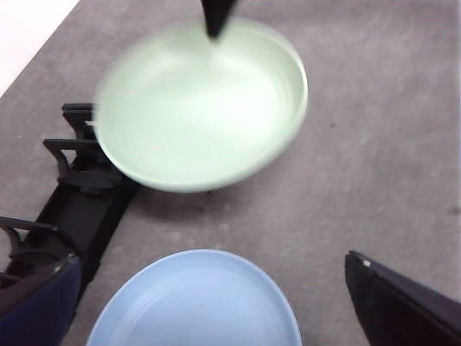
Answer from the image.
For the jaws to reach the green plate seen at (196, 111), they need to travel 2 centimeters to the left, 0 centimeters up and 28 centimeters forward.
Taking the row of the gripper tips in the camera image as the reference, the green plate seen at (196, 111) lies above it.
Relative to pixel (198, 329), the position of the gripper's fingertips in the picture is higher.
